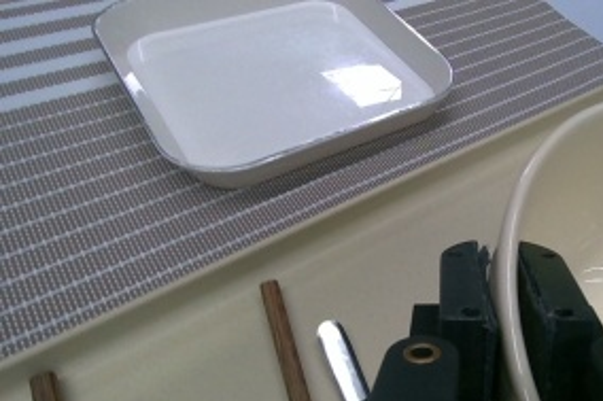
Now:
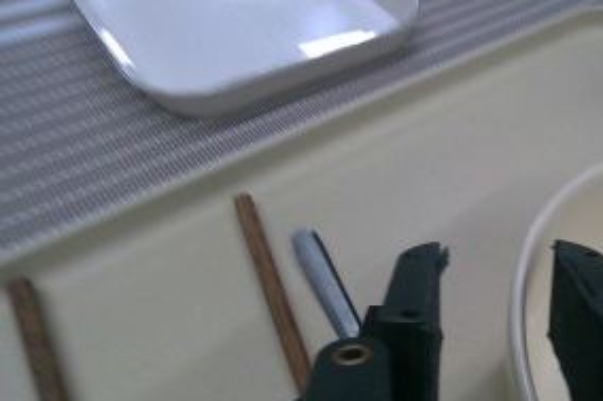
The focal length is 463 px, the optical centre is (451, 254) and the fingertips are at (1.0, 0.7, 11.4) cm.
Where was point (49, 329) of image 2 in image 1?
out of view
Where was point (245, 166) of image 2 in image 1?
[273, 249]
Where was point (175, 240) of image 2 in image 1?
[199, 329]
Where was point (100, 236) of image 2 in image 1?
[126, 326]
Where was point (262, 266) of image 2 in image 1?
[286, 363]
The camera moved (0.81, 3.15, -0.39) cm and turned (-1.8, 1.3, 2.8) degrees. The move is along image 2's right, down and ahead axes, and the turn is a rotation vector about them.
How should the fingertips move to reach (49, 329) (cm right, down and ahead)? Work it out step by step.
Match in image 1: out of view, so can't triangulate
Estimated depth: about 14.5 cm
Right of the camera = (x - centre x) * depth / focal length = (49 - 451) * 14.5 / 463 = -12.6 cm
Down from the camera = (y - centre y) * depth / focal length = (329 - 254) * 14.5 / 463 = 2.3 cm
From the fingertips = (right, down, depth) - fingertips = (-12.6, 2.3, 14.5) - (1.0, 0.7, 11.4) = (-13.6, 1.6, 3.1) cm
Would closing now pinch that exact spot? no
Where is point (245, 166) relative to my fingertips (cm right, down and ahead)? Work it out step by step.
Match in image 1: (273, 249)
Lens distortion: small
Corrected for the turn = (273, 249) rotated by (1.8, -1.3, -2.8) degrees = (260, 243)
Parallax in y = 243 - 166 = 77 px
Pixels from centre = 243 - 254 = -11 px
Depth = (focal length * move down - pixels from centre * move ahead) / parallax = (463 * 3.15 - (-11) * (-0.39)) / 77 = (1458.45 - 4.29) / 77 = 1454.16 / 77 = 18.9 cm
Right of the camera = (x - centre x) * depth / focal length = (245 - 451) * 18.9 / 463 = -8.4 cm
Down from the camera = (y - centre y) * depth / focal length = (166 - 254) * 18.9 / 463 = -3.6 cm
From the fingertips = (right, down, depth) - fingertips = (-8.4, -3.6, 18.9) - (1.0, 0.7, 11.4) = (-9.4, -4.3, 7.5) cm
Would closing now pinch that exact spot? no
